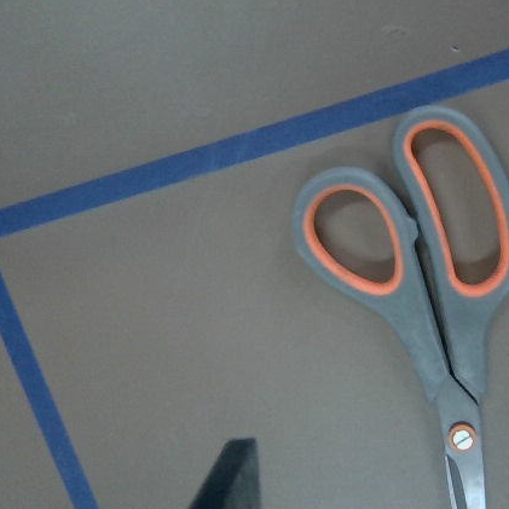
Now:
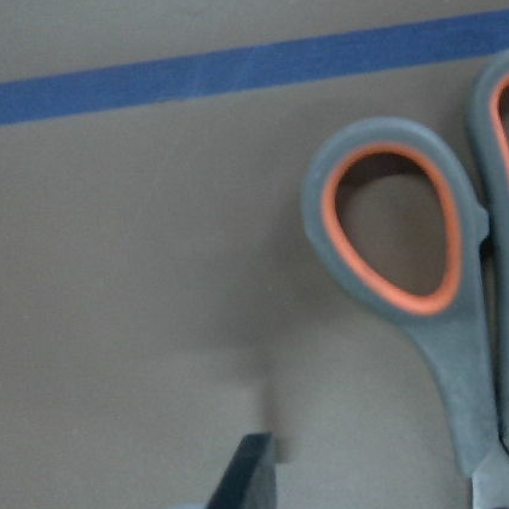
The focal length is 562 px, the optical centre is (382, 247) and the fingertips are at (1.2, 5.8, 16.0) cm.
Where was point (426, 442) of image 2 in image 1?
[403, 384]
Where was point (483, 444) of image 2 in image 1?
[438, 378]
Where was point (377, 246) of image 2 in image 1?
[347, 254]
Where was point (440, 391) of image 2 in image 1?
[403, 346]
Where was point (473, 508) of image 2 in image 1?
[441, 424]
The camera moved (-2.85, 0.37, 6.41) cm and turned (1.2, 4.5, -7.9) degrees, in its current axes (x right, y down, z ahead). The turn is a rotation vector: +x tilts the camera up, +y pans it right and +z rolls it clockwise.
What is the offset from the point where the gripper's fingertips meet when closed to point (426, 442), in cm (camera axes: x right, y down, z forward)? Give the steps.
Same point in image 1: (403, 384)
Lens distortion: small
Without the rotation = (403, 384) rotated by (-1.2, -4.5, 7.9) degrees = (339, 395)
Disparity in x = 339 - 426 = -87 px
Pixels from centre = 339 - 382 = -43 px
Depth = (focal length · move right - pixels from centre · move ahead) / disparity = (562 · (-2.85) - (-43) · 6.41) / (-87) = (-1601.7 - (-275.63)) / (-87) = -1326.07 / (-87) = 15.2 cm
Right of the camera = (x - centre x) · depth / focal length = (426 - 382) · 15.2 / 562 = 1.2 cm
Down from the camera = (y - centre y) · depth / focal length = (442 - 247) · 15.2 / 562 = 5.3 cm
Offset = (right, down, depth) - fingertips = (1.2, 5.3, 15.2) - (1.2, 5.8, 16.0) = (0.0, -0.5, -0.8) cm
Would the fingertips close on that exact spot? yes
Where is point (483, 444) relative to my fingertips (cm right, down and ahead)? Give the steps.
Same point in image 1: (438, 378)
Lens distortion: small
Without the rotation = (438, 378) rotated by (-1.2, -4.5, 7.9) degrees = (375, 393)
Disparity in x = 375 - 483 = -108 px
Pixels from centre = 375 - 382 = -7 px
Depth = (focal length · move right - pixels from centre · move ahead) / disparity = (562 · (-2.85) - (-7) · 6.41) / (-108) = (-1601.7 - (-44.87)) / (-108) = -1556.83 / (-108) = 14.4 cm
Right of the camera = (x - centre x) · depth / focal length = (483 - 382) · 14.4 / 562 = 2.6 cm
Down from the camera = (y - centre y) · depth / focal length = (444 - 247) · 14.4 / 562 = 5.0 cm
Offset = (right, down, depth) - fingertips = (2.6, 5.0, 14.4) - (1.2, 5.8, 16.0) = (1.4, -0.8, -1.6) cm
Would the fingertips close on that exact spot? yes
